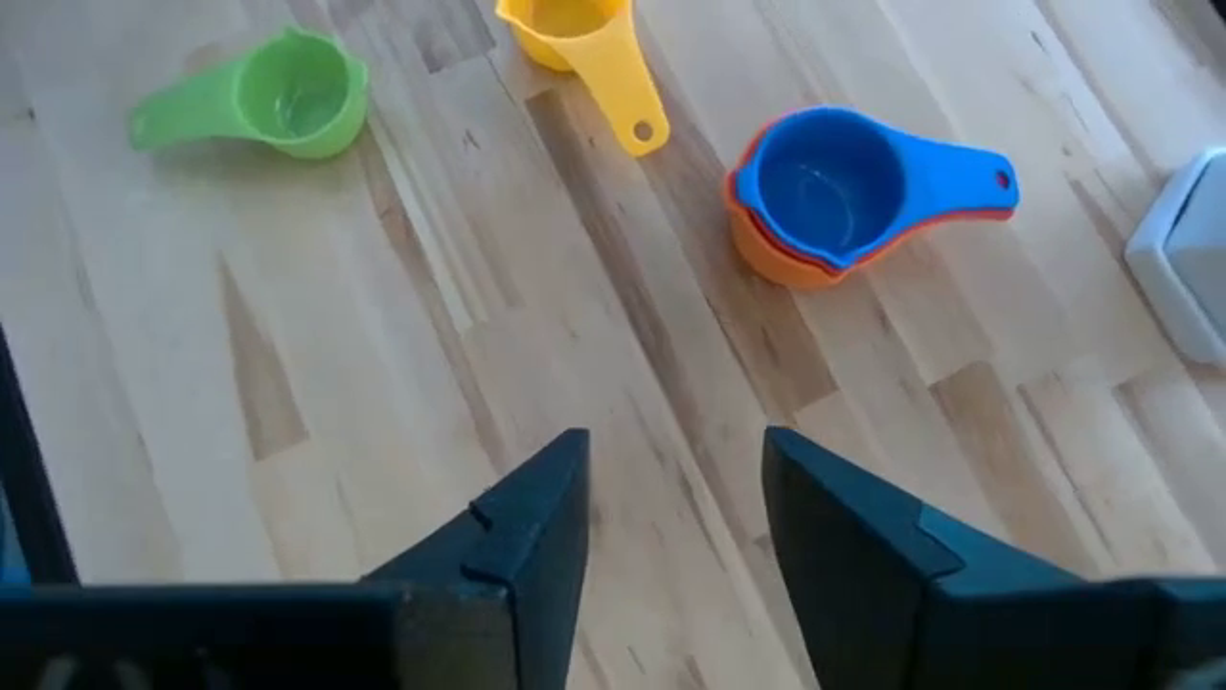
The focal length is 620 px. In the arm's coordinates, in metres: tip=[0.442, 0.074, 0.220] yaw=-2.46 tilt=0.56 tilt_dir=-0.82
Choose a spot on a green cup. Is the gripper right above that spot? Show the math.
Green cup: at (278, 96)
Going straight down, the gripper lands at: (664, 468)
Gap right in the image ≈ -0.216 m
Gap up in the image ≈ 0.204 m
Image right, in the arm's axes = (cos(yaw), sin(yaw)) = (cos(-2.46), sin(-2.46)) = (-0.777, -0.630)
Image up, in the arm's axes = (-sin(yaw), cos(yaw)) = (0.630, -0.777)
Move = gap right × image right + gap up × image up = -0.216 × (-0.777, -0.630) + 0.204 × (0.630, -0.777) = (0.296, -0.022) m
New position = tip + move = (0.442, 0.074) + (0.296, -0.022) = (0.738, 0.052) m
Distance to move = √(0.296² + (-0.022)²) = 0.297 m
Lined up (within 0.02 m)? 0.297 ≥ 0.02, so no
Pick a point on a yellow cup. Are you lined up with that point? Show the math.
Yellow cup: at (598, 45)
Going straight down, the gripper lands at: (664, 468)
Gap right in the image ≈ -0.033 m
Gap up in the image ≈ 0.218 m
Image right, in the arm's axes = (cos(yaw), sin(yaw)) = (cos(-2.46), sin(-2.46)) = (-0.777, -0.630)
Image up, in the arm's axes = (-sin(yaw), cos(yaw)) = (0.630, -0.777)
Move = gap right × image right + gap up × image up = -0.033 × (-0.777, -0.630) + 0.218 × (0.630, -0.777) = (0.163, -0.149) m
New position = tip + move = (0.442, 0.074) + (0.163, -0.149) = (0.605, -0.075) m
Distance to move = √(0.163² + (-0.149)²) = 0.221 m
Lined up (within 0.02 m)? 0.221 ≥ 0.02, so no
